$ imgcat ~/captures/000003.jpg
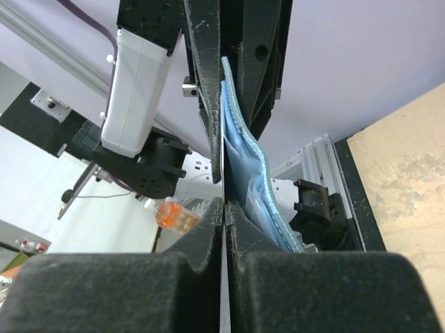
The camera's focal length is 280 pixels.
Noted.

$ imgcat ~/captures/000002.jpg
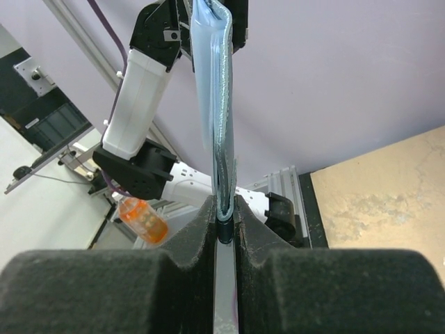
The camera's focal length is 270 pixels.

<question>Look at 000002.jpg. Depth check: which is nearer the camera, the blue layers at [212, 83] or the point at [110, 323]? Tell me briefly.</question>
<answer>Should be the point at [110, 323].</answer>
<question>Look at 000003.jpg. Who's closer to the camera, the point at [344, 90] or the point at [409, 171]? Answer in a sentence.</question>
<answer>The closer one is the point at [409, 171].</answer>
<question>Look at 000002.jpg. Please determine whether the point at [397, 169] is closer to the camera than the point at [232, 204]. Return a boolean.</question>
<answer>false</answer>
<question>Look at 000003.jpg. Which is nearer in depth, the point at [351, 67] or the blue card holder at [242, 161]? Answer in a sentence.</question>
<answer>Pretty sure it's the blue card holder at [242, 161].</answer>
